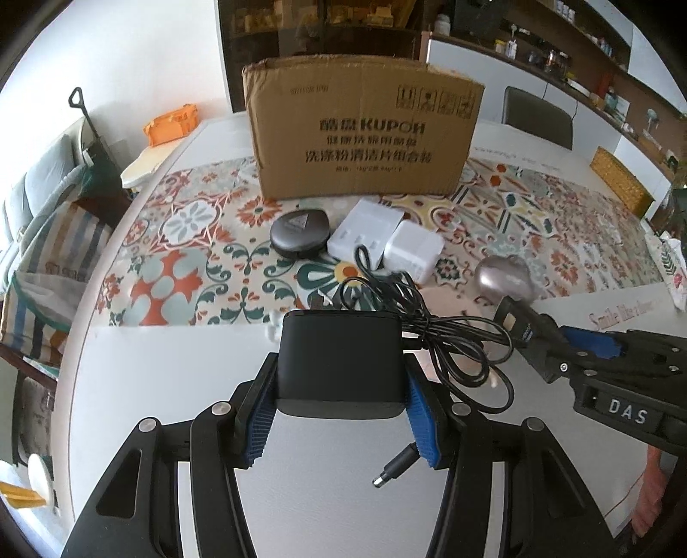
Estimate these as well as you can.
Of pixel (429, 204) and pixel (253, 128), the lower depth value goes to pixel (253, 128).
The camera sees pixel (453, 213) at a depth of 280 millimeters.
The distance separating pixel (132, 366) and pixel (253, 128) is roughly 241 millimeters.
In the real scene, pixel (453, 213) and pixel (462, 429) are separated by 271 millimeters, point to point.
The depth of pixel (159, 127) minus the depth of pixel (462, 429) comes out to 899 millimeters.
Between pixel (296, 183) and pixel (429, 204), the distance is 154 millimeters.
The distance from the camera to pixel (296, 183) is 263 millimeters.
